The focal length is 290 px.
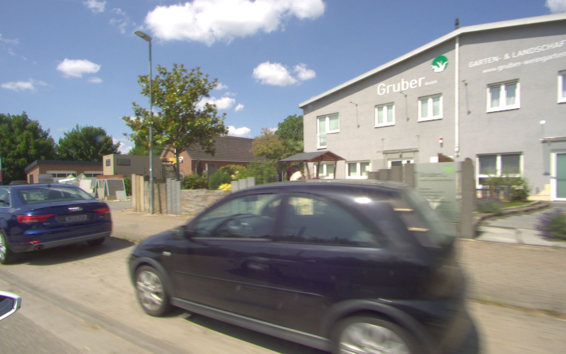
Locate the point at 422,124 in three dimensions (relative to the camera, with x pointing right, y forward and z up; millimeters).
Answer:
(7461, 15775, 2695)

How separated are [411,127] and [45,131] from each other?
4399 cm

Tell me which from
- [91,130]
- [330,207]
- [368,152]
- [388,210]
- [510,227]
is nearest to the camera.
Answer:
[388,210]

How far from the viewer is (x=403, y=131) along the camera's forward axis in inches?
648

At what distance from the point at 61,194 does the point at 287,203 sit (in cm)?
710

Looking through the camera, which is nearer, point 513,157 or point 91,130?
point 513,157

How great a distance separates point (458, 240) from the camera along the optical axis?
603 centimetres

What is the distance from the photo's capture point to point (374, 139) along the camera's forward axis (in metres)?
17.6

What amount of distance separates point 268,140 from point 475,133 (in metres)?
10.3

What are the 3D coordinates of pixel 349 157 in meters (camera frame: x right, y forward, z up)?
(4.22, 18.79, 1.22)

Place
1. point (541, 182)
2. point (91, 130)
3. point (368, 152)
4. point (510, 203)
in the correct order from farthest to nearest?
point (91, 130) > point (368, 152) > point (541, 182) > point (510, 203)

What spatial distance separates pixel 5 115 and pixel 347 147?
46888mm

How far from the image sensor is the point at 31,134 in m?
36.7

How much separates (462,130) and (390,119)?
3.82 m

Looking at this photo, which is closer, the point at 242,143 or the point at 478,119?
the point at 478,119

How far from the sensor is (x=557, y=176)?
12308 mm

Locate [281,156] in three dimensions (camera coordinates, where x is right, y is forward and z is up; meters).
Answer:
(-0.09, 17.05, 1.15)

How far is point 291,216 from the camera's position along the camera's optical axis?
254cm

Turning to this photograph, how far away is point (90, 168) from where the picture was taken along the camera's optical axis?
33.5 meters

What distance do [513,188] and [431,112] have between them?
246 inches

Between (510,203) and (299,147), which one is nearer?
(510,203)

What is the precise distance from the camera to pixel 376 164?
1755 centimetres

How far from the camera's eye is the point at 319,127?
67.3 feet
